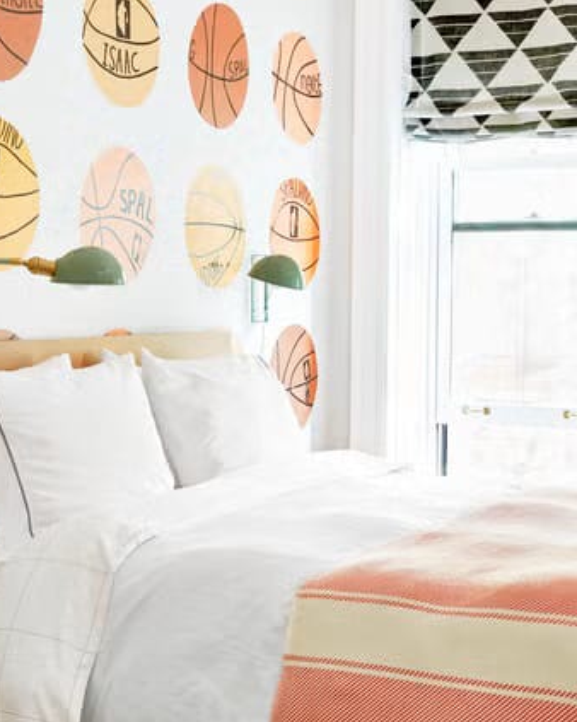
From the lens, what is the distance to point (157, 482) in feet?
10.4

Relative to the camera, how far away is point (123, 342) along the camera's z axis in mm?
3668

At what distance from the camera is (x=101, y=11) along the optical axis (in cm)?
366

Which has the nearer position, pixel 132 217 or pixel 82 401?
pixel 82 401

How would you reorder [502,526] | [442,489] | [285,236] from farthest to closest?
1. [285,236]
2. [442,489]
3. [502,526]

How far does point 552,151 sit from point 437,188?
0.41 m

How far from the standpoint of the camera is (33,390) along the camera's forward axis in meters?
2.98

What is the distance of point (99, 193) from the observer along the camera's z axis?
367 cm

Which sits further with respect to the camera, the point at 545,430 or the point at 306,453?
the point at 545,430

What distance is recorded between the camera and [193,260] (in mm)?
4134

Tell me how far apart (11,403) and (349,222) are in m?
2.27

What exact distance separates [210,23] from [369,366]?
52.6 inches

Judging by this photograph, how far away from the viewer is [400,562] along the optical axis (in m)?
2.50

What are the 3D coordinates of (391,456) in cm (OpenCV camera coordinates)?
(35, 32, 493)

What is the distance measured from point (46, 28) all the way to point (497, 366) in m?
2.12

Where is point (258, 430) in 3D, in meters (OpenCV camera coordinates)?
(-0.07, 0.17, 3.62)

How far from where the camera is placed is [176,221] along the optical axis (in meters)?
4.04

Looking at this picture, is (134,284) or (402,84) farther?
(402,84)

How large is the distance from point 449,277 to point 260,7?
1.15 metres

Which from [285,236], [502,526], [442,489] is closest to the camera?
[502,526]

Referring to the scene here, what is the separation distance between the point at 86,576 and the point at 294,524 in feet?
1.45

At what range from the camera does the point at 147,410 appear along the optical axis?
331cm

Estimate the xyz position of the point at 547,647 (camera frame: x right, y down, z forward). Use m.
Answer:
(0.38, 0.43, 2.18)
